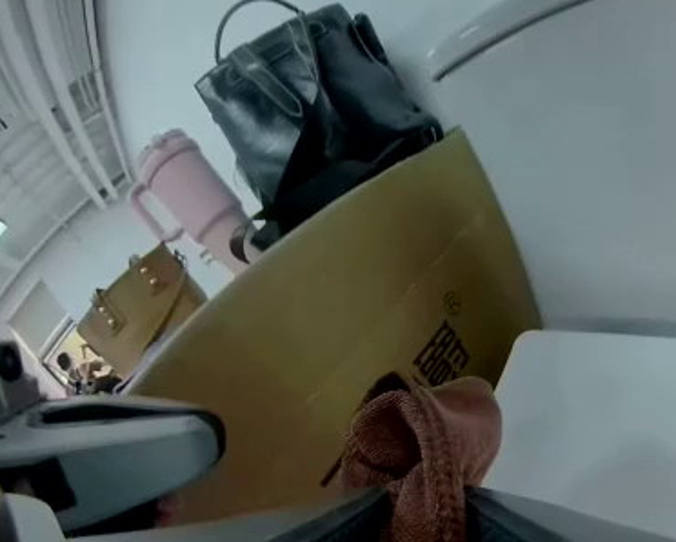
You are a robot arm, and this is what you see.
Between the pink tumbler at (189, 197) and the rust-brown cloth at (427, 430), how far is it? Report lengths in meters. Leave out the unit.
0.423
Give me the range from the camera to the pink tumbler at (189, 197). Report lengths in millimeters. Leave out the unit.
394
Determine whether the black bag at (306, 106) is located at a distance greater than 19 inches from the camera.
no
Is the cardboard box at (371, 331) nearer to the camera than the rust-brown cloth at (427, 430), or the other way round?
rust-brown cloth
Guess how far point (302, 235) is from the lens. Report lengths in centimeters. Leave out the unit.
26.2
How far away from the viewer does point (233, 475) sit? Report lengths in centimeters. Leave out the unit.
20.2
